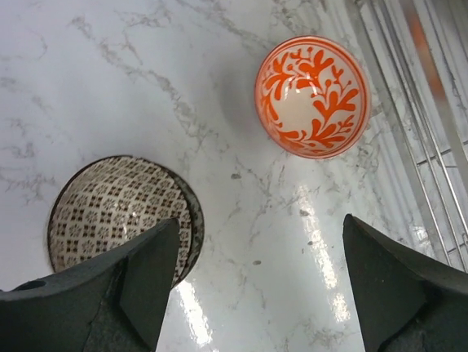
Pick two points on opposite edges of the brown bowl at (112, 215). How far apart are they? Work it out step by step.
Physical span: about 11.3 cm
Edge pixels: (52, 208), (204, 228)
Span in the image = sqrt((204 - 52)^2 + (228 - 208)^2) = 153 px
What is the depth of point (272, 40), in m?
0.349
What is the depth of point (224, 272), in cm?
33.3
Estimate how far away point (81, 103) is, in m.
0.306
